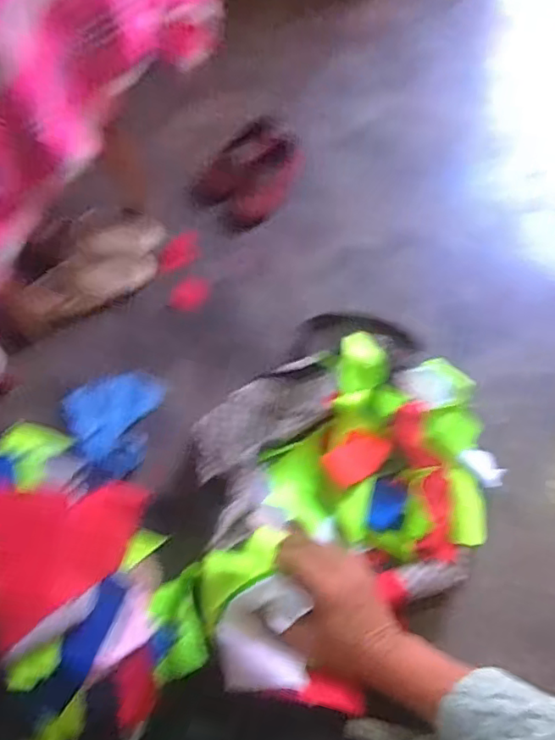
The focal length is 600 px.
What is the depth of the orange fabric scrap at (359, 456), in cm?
93.2
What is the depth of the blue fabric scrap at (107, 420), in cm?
97.5
